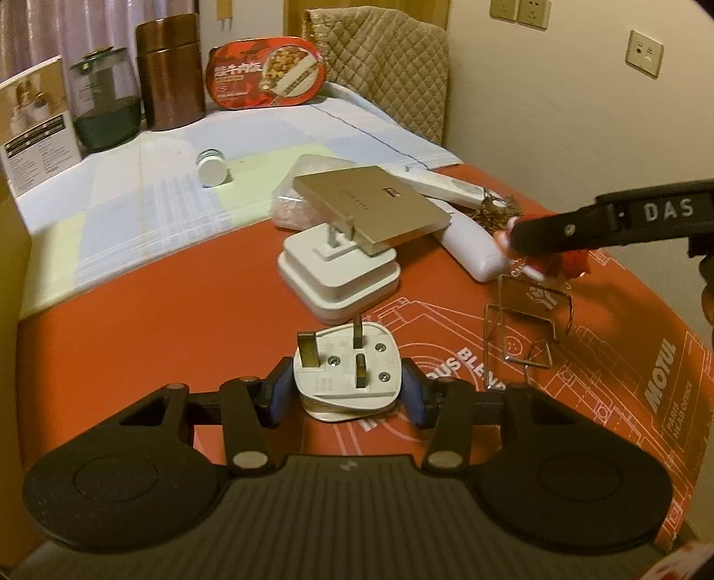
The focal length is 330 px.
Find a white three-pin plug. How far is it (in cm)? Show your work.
Pixel: (346, 370)
Endpoints: (295, 382), (401, 361)
Apparent size = √((401 − 295)² + (382 − 361)²) = 108 px
True size ≈ 4.7 cm
Depth = focal length × true size ÷ apparent size = 330 × 4.7 ÷ 108 = 14.4 cm
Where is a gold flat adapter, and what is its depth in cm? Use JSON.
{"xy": [371, 205], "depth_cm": 22.2}
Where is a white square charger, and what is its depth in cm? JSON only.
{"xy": [339, 277], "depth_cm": 18.7}
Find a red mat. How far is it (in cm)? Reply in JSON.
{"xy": [179, 312], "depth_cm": 19.5}
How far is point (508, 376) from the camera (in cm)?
17.4
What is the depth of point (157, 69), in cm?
37.5
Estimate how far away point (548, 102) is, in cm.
62.5
